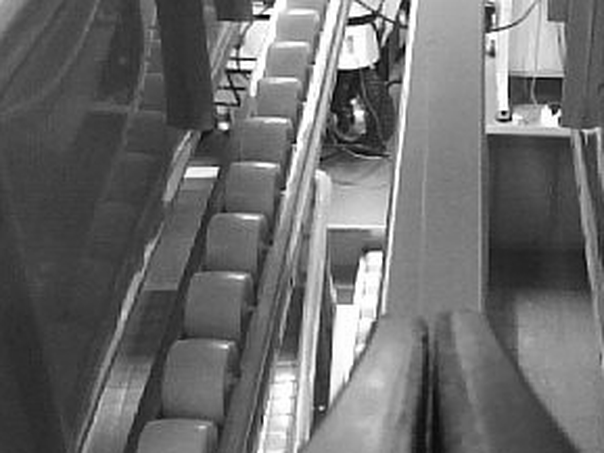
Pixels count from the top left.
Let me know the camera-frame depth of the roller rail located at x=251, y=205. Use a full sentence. The depth at the roller rail located at x=251, y=205 is 19.0 inches.
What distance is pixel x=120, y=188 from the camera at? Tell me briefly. The camera is separated from pixel x=120, y=188 by 14.8 inches.
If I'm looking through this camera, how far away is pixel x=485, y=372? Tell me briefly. The z-distance from the camera to pixel x=485, y=372 is 4.0 inches.
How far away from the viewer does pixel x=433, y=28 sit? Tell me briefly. The camera is separated from pixel x=433, y=28 by 20.8 inches.
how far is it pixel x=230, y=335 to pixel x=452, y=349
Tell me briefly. The distance separating pixel x=230, y=335 and pixel x=452, y=349 is roughly 12.5 inches.
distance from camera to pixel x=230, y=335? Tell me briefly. Measured from the camera, pixel x=230, y=335 is 16.5 inches away.
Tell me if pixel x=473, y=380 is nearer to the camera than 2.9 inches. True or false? false
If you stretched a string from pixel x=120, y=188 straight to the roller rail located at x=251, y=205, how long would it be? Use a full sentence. Pixel x=120, y=188 and the roller rail located at x=251, y=205 are 4.4 inches apart.
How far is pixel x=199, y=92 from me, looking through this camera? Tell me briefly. The range from the camera to pixel x=199, y=92 is 17.5 inches.
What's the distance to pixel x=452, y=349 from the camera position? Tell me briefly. The camera is separated from pixel x=452, y=349 by 4.2 inches.
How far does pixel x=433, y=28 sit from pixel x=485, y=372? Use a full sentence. The vector from pixel x=485, y=372 to pixel x=433, y=28 has a length of 17.6 inches.
